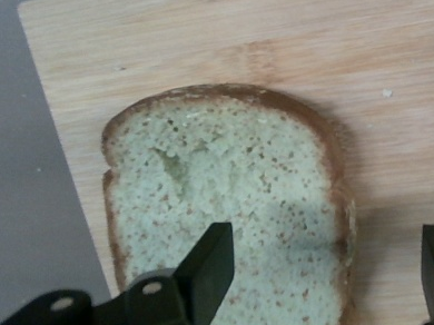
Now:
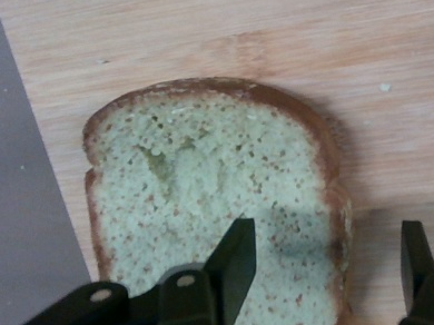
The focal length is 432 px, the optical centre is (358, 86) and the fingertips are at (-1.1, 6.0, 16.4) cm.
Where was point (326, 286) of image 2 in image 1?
[331, 281]
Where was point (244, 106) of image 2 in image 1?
[255, 110]
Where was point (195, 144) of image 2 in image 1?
[208, 146]
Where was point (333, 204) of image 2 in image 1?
[338, 203]
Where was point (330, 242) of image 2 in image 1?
[335, 239]
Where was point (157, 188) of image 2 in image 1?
[171, 188]
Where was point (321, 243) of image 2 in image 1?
[326, 240]
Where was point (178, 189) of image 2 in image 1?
[191, 189]
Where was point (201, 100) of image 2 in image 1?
[215, 105]
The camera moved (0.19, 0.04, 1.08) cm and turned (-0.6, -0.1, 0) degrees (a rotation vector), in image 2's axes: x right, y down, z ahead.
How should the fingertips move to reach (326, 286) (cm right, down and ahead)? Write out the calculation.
Same point in image 1: (331, 281)
Lens distortion: small, but the point shifts too little to triangulate reliably
Depth by eye ≈ 17.2 cm
Right of the camera = (x - centre x) * depth / focal length = (326 - 358) * 17.2 / 432 = -1.3 cm
Down from the camera = (y - centre y) * depth / focal length = (286 - 86) * 17.2 / 432 = 8.0 cm
From the fingertips = (right, down, depth) - fingertips = (-1.3, 8.0, 17.2) - (-1.1, 6.0, 16.4) = (-0.2, 2.0, 0.8) cm
Would closing now pinch that exact spot? no
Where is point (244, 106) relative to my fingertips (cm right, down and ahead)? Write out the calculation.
Same point in image 1: (255, 110)
Lens distortion: small
Without the rotation = (255, 110) rotated by (0.6, 0.1, 0) degrees = (256, 105)
Parallax in x = 256 - 244 = 12 px
Pixels from centre = 256 - 358 = -102 px
Depth = (focal length * move right - pixels from centre * move ahead) / parallax = (432 * 0.19 - (-102) * 1.08) / 12 = (82.08 - (-110.16)) / 12 = 192.24 / 12 = 16.0 cm
Right of the camera = (x - centre x) * depth / focal length = (244 - 358) * 16.0 / 432 = -4.2 cm
Down from the camera = (y - centre y) * depth / focal length = (106 - 86) * 16.0 / 432 = 0.7 cm
From the fingertips = (right, down, depth) - fingertips = (-4.2, 0.7, 16.0) - (-1.1, 6.0, 16.4) = (-3.1, -5.3, -0.4) cm
Would closing now pinch that exact spot? no
